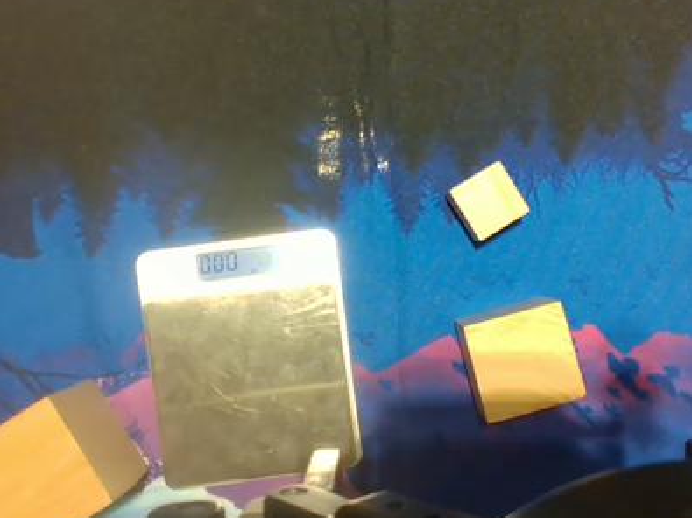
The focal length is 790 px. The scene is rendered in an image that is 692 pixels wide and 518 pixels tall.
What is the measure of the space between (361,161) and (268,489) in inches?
7.15

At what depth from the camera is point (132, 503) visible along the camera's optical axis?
42.9 cm

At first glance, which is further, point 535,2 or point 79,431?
point 535,2

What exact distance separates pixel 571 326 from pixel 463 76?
14.6 centimetres

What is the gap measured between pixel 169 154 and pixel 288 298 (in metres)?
0.101

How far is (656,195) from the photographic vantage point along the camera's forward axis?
1.376 ft

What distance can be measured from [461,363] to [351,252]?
0.276 ft

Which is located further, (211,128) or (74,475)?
(211,128)

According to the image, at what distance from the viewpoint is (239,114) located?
0.427 m

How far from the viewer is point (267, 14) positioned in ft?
1.397

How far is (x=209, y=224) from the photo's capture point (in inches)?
16.87

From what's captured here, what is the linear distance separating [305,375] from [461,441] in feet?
0.303

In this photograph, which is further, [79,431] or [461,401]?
[461,401]

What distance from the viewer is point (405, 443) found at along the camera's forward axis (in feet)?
1.396

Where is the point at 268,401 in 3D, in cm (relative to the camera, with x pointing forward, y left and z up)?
(41.3, 4.0, -7.4)

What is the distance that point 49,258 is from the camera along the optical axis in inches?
16.99

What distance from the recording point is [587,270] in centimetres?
42.1

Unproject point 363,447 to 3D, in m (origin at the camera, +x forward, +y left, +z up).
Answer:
(0.426, -0.009, -0.102)

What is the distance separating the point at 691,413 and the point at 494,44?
22.5 centimetres

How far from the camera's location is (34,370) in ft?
1.419

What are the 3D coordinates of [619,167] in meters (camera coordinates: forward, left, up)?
(0.420, -0.146, 0.049)
